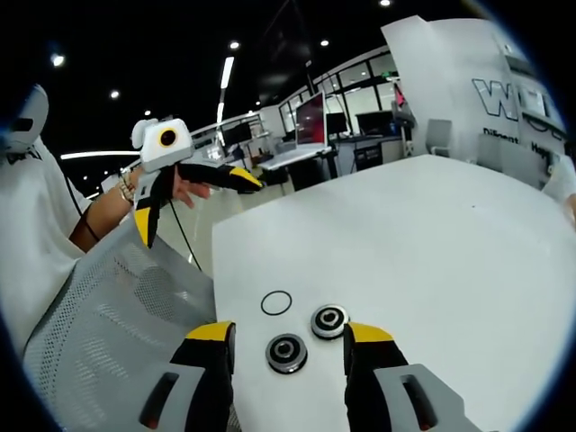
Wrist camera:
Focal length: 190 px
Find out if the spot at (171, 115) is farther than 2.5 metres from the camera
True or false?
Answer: True
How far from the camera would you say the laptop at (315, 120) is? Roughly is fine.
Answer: Approx. 0.7 metres
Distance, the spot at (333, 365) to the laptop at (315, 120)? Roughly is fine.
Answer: Approx. 0.8 metres
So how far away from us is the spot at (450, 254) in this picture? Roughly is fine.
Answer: Approx. 0.2 metres
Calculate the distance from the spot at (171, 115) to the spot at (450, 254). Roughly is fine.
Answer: Approx. 5.2 metres
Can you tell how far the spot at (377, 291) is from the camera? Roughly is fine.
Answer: Approx. 0.2 metres
